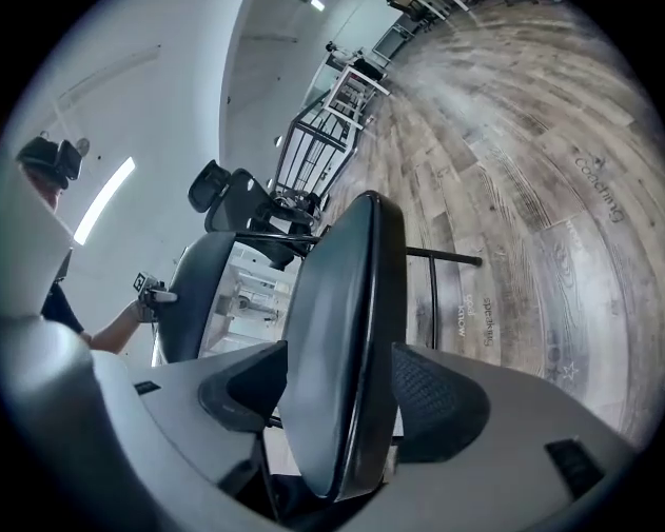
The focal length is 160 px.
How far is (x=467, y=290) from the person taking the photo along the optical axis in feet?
1.232

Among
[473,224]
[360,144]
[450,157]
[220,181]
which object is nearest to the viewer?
[473,224]

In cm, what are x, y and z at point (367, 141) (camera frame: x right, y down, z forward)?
(40.7, -148.2, 158.8)

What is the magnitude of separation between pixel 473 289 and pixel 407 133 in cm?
113.2

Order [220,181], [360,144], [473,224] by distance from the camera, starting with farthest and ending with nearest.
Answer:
[360,144], [220,181], [473,224]

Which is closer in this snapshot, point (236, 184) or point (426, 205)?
point (426, 205)

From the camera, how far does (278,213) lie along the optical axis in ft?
3.785

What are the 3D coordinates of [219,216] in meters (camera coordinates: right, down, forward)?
(-0.694, -0.304, 0.843)

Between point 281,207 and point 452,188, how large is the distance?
3.618 feet

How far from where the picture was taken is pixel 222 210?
0.852m

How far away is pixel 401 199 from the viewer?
0.761m

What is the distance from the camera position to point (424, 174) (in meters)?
0.649

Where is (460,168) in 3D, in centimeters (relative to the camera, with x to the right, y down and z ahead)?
(50.5, -39.2, 46.9)

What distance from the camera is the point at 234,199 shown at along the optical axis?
0.904 m

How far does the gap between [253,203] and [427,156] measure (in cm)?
112.8

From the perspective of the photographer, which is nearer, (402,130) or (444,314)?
(444,314)

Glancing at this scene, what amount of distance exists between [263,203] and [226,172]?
349 mm

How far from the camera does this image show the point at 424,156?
674mm

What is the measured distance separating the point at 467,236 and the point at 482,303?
21.5cm

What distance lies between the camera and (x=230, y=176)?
0.843 metres

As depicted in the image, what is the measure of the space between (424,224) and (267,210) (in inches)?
40.45

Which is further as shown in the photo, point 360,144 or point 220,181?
point 360,144

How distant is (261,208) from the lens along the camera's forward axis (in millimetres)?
1087
